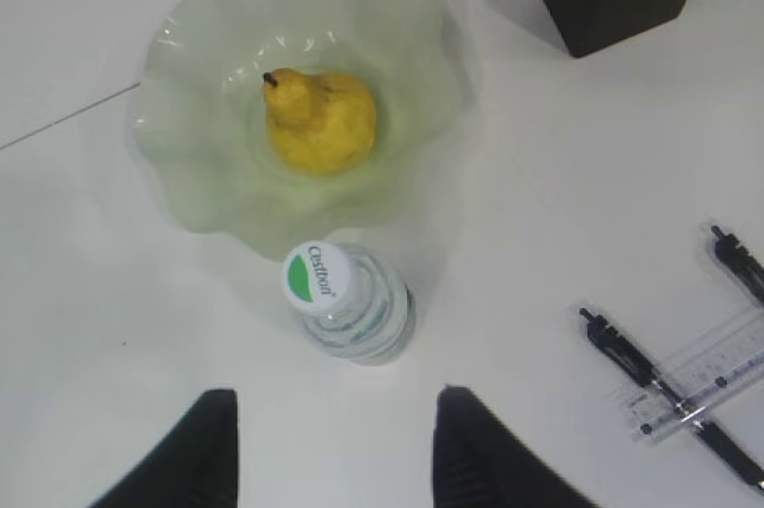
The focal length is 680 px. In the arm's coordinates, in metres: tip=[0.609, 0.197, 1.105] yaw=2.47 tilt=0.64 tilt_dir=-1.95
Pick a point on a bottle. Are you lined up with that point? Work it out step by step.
Bottle: at (353, 301)
Where the gripper would land if lowered vertically: (435, 430)
Offset right in the image ≈ -0.025 m
Offset up in the image ≈ 0.053 m
Image right, in the arm's axes = (cos(yaw), sin(yaw)) = (cos(2.47), sin(2.47)) = (-0.783, 0.622)
Image up, in the arm's axes = (-sin(yaw), cos(yaw)) = (-0.622, -0.783)
Move = offset right × image right + offset up × image up = -0.025 × (-0.783, 0.622) + 0.053 × (-0.622, -0.783) = (-0.013, -0.057) m
Goal = tip + move = (0.609, 0.197) + (-0.013, -0.057) = (0.596, 0.140) m
Distance to move = √((-0.013)² + (-0.057)²) = 0.058 m
Lined up (within 0.02 m)? 0.058 ≥ 0.02, so no
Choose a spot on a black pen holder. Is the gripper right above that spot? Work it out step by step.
Black pen holder: at (600, 6)
Where the gripper would land if lowered vertically: (435, 430)
Offset right in the image ≈ 0.104 m
Offset up in the image ≈ 0.241 m
Image right, in the arm's axes = (cos(yaw), sin(yaw)) = (cos(2.47), sin(2.47)) = (-0.783, 0.622)
Image up, in the arm's axes = (-sin(yaw), cos(yaw)) = (-0.622, -0.783)
Move = offset right × image right + offset up × image up = 0.104 × (-0.783, 0.622) + 0.241 × (-0.622, -0.783) = (-0.231, -0.124) m
Goal = tip + move = (0.609, 0.197) + (-0.231, -0.124) = (0.378, 0.073) m
Distance to move = √((-0.231)² + (-0.124)²) = 0.262 m
Lined up (within 0.02 m)? 0.262 ≥ 0.02, so no
